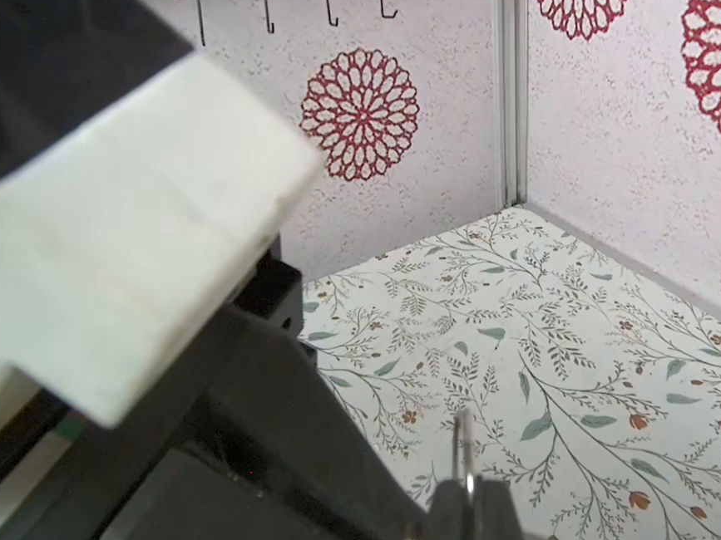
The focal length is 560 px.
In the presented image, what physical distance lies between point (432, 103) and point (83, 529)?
0.74m

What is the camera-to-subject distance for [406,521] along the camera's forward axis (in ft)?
0.41

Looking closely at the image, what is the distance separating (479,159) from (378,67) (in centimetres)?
22.1

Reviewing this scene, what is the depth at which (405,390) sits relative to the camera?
55.3 centimetres

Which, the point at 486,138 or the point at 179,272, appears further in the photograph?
the point at 486,138

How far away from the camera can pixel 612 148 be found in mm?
667

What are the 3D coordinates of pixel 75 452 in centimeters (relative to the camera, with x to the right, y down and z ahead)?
(-5.0, 3.0, 12.1)

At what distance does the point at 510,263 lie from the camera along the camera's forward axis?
70.2 cm

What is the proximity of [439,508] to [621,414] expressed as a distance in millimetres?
456

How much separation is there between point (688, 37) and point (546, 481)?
44.3 centimetres

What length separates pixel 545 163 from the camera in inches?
31.46

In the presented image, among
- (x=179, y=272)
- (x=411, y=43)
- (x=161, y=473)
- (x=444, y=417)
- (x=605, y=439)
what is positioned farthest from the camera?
(x=411, y=43)

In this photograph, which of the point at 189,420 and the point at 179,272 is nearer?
the point at 179,272

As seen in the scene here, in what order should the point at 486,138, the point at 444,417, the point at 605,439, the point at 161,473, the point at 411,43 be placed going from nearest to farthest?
the point at 161,473, the point at 605,439, the point at 444,417, the point at 411,43, the point at 486,138

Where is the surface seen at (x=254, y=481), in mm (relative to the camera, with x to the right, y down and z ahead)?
(-20, 41, 133)

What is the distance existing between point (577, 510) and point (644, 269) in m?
0.35

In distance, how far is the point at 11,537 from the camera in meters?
0.11

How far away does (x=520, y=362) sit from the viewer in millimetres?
553

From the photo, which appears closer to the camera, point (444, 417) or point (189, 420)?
point (189, 420)

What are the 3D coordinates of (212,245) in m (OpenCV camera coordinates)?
(-0.015, -0.003, 0.063)

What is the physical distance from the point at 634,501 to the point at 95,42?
0.46 m

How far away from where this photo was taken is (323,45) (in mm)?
694

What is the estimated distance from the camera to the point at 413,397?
543mm
